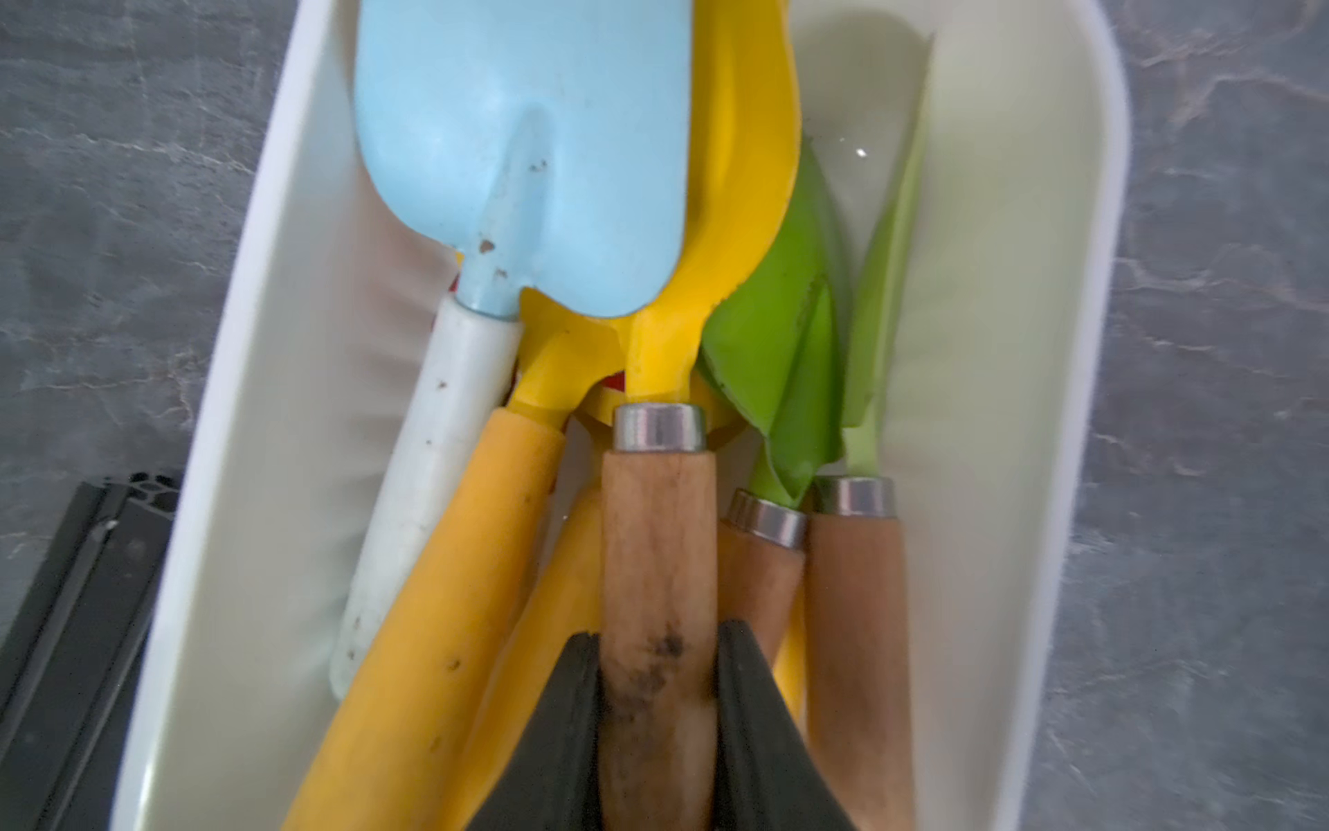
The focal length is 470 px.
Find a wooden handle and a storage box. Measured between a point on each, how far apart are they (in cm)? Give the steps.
Wooden handle: at (657, 642), depth ≈ 7.5 cm
Storage box: at (265, 471), depth ≈ 9.3 cm
Gap in the image plane ≈ 8.2 cm
Depth gap = 9.3 - 7.5 = 1.8 cm
Total distance = √(gap in the image plane² + depth gap²) = √(8.2² + 1.8²) = 8.4 cm
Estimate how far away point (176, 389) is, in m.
0.146
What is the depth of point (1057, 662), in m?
0.164
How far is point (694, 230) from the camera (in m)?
0.092
